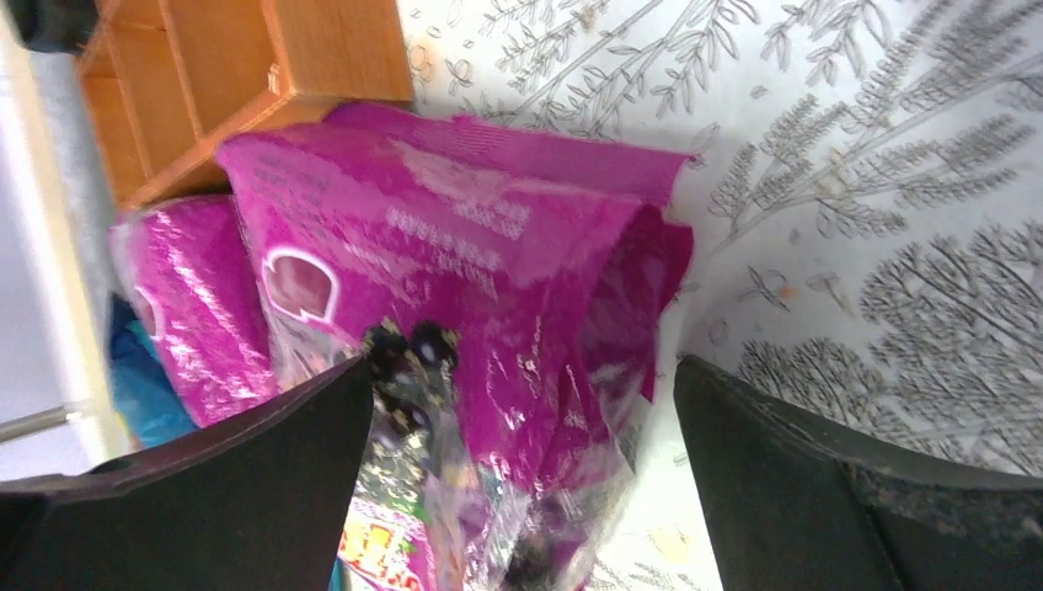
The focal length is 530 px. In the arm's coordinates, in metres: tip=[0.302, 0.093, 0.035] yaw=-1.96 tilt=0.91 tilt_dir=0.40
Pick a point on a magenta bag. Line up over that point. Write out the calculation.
Magenta bag: at (483, 228)
Going straight down, the gripper lands at: (523, 366)
Offset right in the image ≈ 0.010 m (as if seen from straight overhead; perspective puts the point's pixel left of the landing spot)
Offset up in the image ≈ 0.042 m
Image right, in the arm's axes = (cos(yaw), sin(yaw)) = (cos(-1.96), sin(-1.96)) = (-0.379, -0.925)
Image up, in the arm's axes = (-sin(yaw), cos(yaw)) = (0.925, -0.379)
Move = offset right * image right + offset up * image up = 0.010 * (-0.379, -0.925) + 0.042 * (0.925, -0.379) = (0.035, -0.025) m
Goal = tip + move = (0.302, 0.093) + (0.035, -0.025) = (0.337, 0.068) m
Distance to move = sqrt(0.035^2 + (-0.025)^2) = 0.043 m
Lined up to begin with (within 0.02 m)? 0.043 >= 0.02, so no
